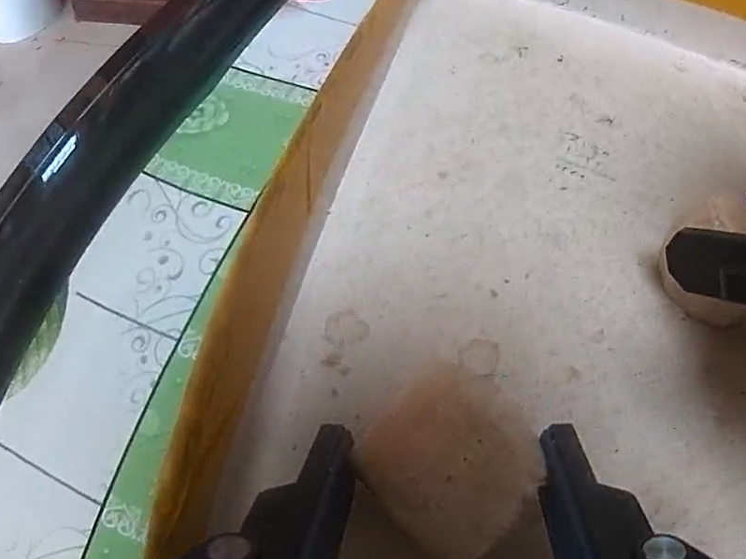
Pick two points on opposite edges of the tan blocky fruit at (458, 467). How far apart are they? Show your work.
Physical span ~ 3.4 cm
Edge pixels: (387, 405), (518, 520)
Span in the image = sqrt((518 - 387)**2 + (520 - 405)**2) = 174 px
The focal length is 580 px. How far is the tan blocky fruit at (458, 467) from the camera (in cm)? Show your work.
Depth = focal length * physical span / span in the image = 580 * 3.4 / 174 = 11.3 cm
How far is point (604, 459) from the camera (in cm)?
14.1
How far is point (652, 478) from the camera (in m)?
0.139
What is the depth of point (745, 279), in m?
0.128
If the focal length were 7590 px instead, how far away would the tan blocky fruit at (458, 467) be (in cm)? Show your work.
Depth = focal length * physical span / span in the image = 7590 * 3.4 / 174 = 148.3 cm
